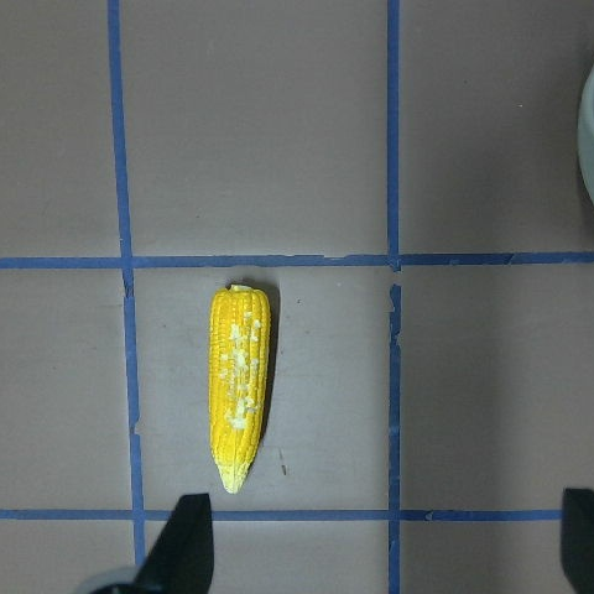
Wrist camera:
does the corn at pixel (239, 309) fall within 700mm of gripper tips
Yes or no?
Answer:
Yes.
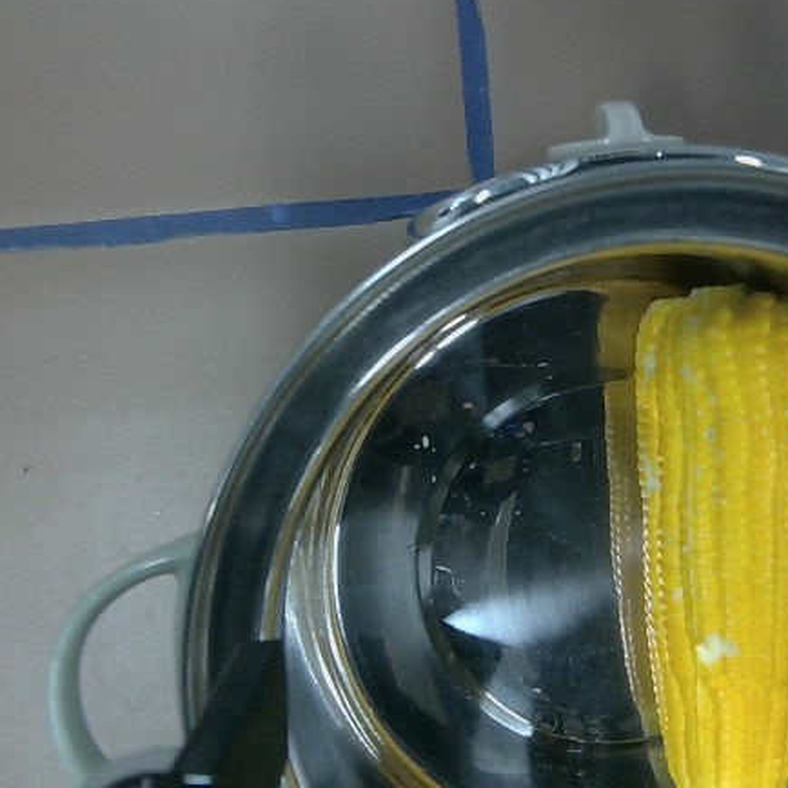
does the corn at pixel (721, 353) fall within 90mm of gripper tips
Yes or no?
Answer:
No.
